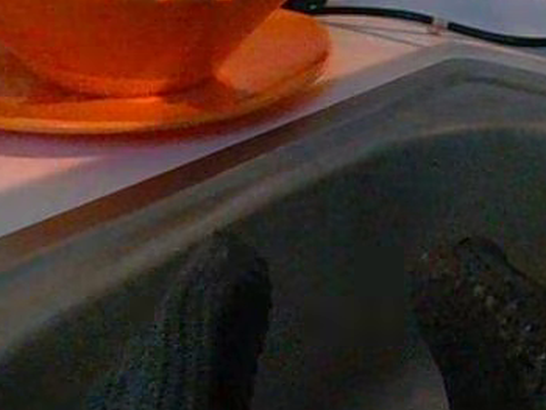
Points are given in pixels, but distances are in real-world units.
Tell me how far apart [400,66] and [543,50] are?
0.096 meters

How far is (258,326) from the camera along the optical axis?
0.091 meters

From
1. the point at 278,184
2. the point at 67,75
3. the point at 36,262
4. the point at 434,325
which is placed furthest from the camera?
the point at 67,75

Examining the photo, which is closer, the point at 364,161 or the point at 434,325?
the point at 434,325

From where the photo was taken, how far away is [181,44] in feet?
0.865

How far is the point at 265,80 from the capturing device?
0.305 meters

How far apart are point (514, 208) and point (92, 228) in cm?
19.4

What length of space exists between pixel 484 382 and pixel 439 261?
0.90 inches

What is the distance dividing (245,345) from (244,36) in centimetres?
23.1

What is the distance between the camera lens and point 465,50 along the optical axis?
0.385 meters

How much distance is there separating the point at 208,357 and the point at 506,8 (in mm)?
381

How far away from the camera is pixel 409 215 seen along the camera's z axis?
28.4cm

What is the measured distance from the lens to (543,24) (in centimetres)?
37.7

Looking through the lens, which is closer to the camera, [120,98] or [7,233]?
[7,233]

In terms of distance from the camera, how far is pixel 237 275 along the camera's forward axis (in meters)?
0.089

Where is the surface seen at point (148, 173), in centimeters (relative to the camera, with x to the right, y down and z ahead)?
(-4.8, -1.2, 24.3)

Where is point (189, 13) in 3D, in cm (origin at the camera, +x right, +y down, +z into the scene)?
(-3.2, -7.4, 24.3)

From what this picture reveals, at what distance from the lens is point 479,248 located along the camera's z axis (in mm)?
92

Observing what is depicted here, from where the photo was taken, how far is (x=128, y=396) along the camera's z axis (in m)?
0.066

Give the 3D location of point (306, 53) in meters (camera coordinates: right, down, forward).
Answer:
(0.017, -0.079, 0.326)

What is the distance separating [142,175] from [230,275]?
161mm

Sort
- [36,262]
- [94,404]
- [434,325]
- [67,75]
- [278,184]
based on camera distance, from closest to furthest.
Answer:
[94,404] < [434,325] < [36,262] < [278,184] < [67,75]

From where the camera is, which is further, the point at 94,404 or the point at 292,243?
the point at 292,243
